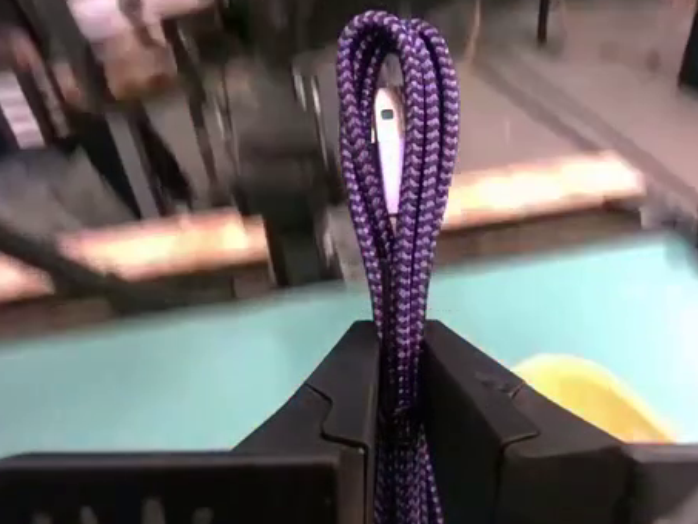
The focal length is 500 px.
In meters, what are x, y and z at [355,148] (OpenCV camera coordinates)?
(0.001, -0.022, 0.096)

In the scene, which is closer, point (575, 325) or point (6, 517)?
point (6, 517)

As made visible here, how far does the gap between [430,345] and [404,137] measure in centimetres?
3.9

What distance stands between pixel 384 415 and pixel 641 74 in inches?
127.60

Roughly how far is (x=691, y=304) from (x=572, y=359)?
112mm

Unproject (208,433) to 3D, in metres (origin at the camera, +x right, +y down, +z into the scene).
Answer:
(-0.091, 0.112, 0.326)

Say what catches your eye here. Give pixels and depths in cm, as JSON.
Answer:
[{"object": "white plug", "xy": [390, 136], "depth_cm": 9.8}]

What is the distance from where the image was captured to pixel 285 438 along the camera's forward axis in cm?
6.0

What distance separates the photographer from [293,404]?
6.8cm

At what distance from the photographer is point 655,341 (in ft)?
1.132

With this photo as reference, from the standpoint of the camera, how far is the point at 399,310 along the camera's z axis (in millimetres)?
91

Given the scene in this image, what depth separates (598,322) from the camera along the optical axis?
365 mm

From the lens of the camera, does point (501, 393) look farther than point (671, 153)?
No

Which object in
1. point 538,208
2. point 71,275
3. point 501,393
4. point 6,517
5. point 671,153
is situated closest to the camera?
point 6,517

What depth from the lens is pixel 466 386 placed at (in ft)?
0.237

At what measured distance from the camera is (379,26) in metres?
0.092

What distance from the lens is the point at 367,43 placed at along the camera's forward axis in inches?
3.72

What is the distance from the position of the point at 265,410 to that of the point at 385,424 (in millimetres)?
262
